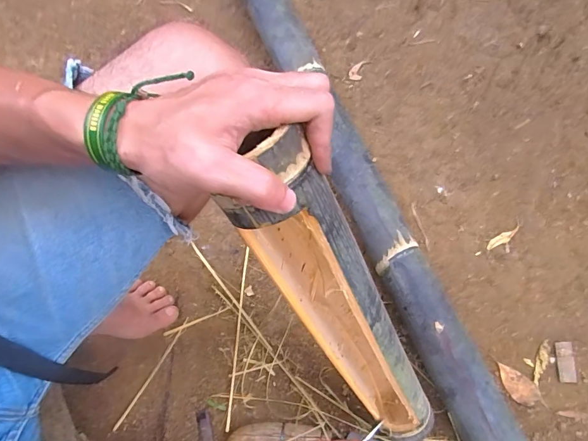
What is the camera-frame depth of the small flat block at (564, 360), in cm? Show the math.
Opposite edges: (562, 341), (568, 383)
Real span across the line of sight ≈ 7.2 cm
Span in pixels = sqrt((568 - 562)^2 + (383 - 341)^2) = 42 px
Focal length ≈ 380 px
Distance from the camera = focal length * real span / span in pixels = 380 * 7.2 / 42 = 65.1 cm
